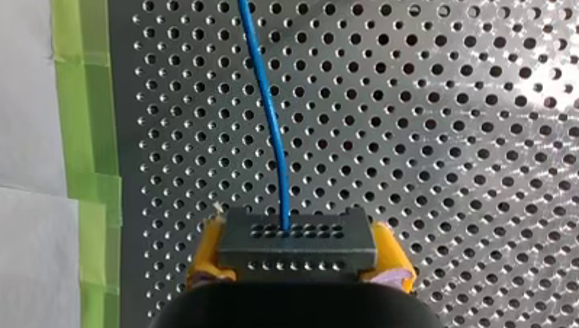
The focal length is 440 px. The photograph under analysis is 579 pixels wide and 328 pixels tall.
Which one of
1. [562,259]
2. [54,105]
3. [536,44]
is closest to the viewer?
[536,44]

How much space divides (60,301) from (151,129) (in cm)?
20.2

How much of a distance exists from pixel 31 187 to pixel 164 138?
0.14 m

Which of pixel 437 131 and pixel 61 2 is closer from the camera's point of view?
pixel 437 131

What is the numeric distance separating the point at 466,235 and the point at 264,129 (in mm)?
180

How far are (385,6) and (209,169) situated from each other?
18.5 centimetres

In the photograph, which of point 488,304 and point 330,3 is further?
point 488,304

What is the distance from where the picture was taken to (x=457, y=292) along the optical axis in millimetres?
355

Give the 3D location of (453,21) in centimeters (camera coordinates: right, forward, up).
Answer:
(11.6, 31.1, 10.1)

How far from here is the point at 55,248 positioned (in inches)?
16.11

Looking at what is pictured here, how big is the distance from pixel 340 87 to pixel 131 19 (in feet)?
0.57

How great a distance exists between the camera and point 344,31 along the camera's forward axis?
1.064 ft

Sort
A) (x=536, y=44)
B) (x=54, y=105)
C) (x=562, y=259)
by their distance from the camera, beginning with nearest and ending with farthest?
(x=536, y=44)
(x=562, y=259)
(x=54, y=105)

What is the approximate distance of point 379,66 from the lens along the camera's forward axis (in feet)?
1.09

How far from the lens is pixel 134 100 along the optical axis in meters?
0.36

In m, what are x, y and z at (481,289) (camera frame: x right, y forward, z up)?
(0.155, 0.352, -0.101)

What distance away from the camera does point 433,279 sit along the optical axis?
0.35 meters

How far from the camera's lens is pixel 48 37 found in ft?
1.19

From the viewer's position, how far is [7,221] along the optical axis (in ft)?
1.35

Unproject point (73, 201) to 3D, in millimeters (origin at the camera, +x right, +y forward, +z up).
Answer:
(-193, 392, -33)

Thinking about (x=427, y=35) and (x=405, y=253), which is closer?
(x=427, y=35)

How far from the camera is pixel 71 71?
36.5 cm

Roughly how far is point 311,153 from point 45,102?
23.0cm
